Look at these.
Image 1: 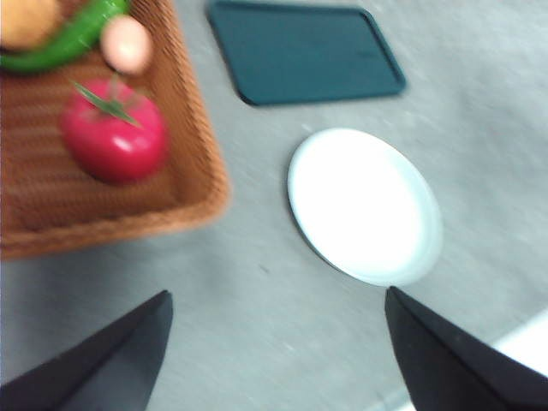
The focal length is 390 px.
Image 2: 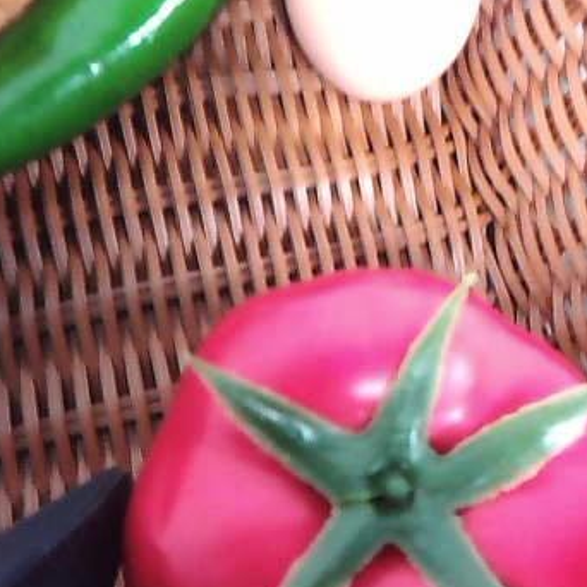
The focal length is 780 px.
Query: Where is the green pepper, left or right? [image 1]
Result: left
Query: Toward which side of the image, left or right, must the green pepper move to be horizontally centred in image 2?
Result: right
